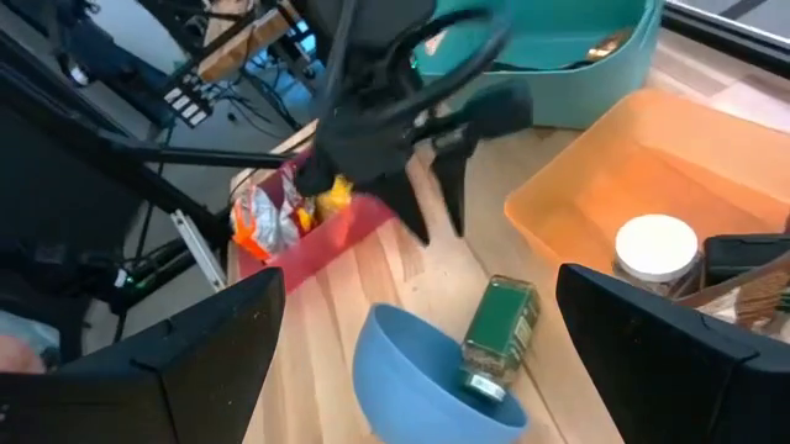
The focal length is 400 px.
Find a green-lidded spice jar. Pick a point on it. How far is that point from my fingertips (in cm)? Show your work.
Where the fingertips would meet: at (432, 287), depth ≈ 10.9 cm
Green-lidded spice jar: at (506, 316), depth ≈ 35.0 cm
Ahead = object depth − fingertip depth = 35.0 − 10.9 = 24.1 cm
Right of the fingertips ≈ 8.8 cm
Down from the fingertips ≈ 6.6 cm
Straight-line distance = √(ahead² + right² + down²) = √(24.1² + 8.8² + 6.6²) = 26.5 cm
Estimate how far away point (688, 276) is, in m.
0.252
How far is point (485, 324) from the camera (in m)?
0.354
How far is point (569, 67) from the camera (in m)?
0.527
